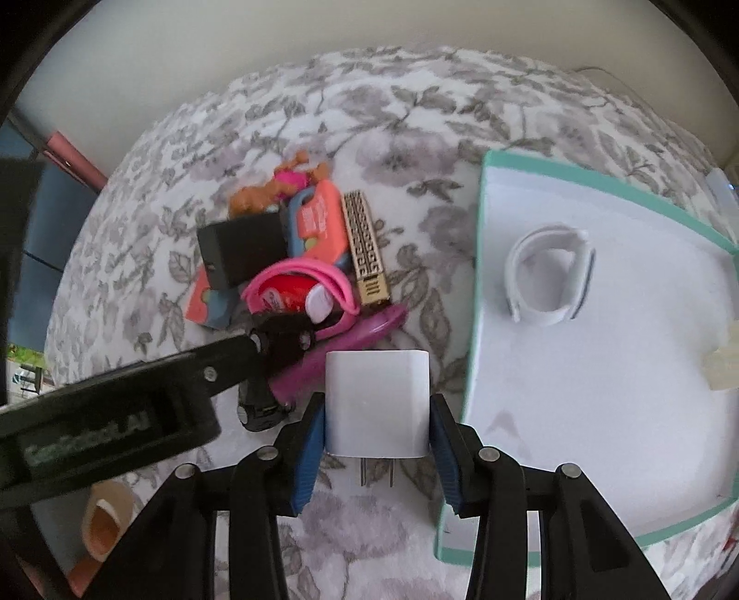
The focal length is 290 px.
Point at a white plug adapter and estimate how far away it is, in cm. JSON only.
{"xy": [378, 392], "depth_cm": 10.5}
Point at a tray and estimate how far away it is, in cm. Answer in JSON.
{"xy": [606, 390], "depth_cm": 12.4}
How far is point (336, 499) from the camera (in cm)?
14.5
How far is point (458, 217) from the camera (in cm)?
17.5
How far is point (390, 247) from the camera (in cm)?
17.9
